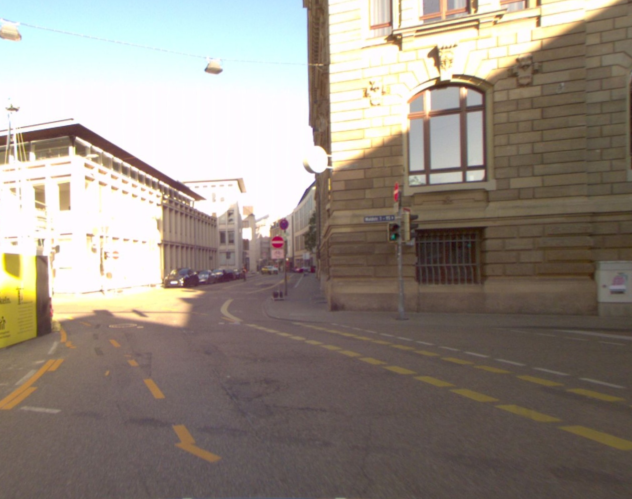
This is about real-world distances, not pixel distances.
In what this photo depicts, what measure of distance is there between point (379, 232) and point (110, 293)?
1882 cm

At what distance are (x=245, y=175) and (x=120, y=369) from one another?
216 feet

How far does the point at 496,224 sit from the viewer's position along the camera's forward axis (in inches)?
637

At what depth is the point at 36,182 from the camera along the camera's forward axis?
26004mm

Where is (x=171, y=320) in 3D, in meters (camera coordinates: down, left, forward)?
(2.31, 4.70, 14.03)

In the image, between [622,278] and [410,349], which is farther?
[622,278]

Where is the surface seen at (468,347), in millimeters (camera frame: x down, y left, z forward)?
(1969, -2799, 10171)

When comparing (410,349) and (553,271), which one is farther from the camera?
(553,271)

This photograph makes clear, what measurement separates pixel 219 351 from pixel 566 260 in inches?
461

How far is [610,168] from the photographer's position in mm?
16255

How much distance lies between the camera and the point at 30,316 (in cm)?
907

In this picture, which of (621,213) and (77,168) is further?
(77,168)

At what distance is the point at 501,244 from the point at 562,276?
1.83 m

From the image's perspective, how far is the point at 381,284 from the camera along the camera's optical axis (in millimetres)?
16330

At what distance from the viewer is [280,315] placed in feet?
50.2

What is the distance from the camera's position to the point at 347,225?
54.1 ft

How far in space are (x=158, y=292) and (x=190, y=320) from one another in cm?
1653

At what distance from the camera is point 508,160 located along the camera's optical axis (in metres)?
16.3

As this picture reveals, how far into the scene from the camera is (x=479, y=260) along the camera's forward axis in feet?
55.5

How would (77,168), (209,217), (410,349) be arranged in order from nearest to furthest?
(410,349) < (77,168) < (209,217)

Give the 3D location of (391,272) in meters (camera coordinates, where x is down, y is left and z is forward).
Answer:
(0.79, -2.20, 16.38)

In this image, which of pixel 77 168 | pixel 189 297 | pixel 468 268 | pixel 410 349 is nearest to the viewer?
pixel 410 349

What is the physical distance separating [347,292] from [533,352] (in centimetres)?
717
